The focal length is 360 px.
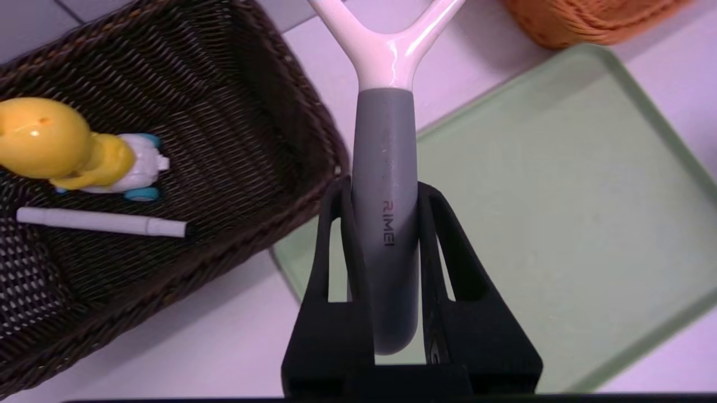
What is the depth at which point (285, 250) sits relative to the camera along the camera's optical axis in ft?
1.090

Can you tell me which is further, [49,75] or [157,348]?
[157,348]

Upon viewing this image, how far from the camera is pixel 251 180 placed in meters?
0.337

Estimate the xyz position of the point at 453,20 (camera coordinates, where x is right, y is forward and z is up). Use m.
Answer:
(0.102, 0.382, 0.195)

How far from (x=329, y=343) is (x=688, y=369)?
400 millimetres

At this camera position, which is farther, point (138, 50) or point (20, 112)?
point (138, 50)

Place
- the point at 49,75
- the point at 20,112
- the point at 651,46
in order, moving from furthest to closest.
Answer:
the point at 651,46 > the point at 49,75 > the point at 20,112

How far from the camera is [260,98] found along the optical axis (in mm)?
342

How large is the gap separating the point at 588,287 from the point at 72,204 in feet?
1.578

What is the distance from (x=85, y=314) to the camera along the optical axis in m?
0.307

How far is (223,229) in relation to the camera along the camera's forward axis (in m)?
0.329

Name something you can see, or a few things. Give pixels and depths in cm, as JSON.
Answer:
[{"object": "green tray", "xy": [560, 196], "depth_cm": 34.0}, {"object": "white Y-peeler", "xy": [386, 140], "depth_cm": 9.7}, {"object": "white marker pen", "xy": [101, 221], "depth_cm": 30.1}, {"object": "yellow duck toy", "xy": [66, 149], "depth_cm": 23.2}]

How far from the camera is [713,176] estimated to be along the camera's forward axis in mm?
343

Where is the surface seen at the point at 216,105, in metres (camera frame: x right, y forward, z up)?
(-0.137, 0.350, 0.096)

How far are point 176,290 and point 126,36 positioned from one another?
0.620 feet

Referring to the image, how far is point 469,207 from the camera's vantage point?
1.114 ft

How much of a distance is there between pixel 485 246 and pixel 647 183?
0.553 ft

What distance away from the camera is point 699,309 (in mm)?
319
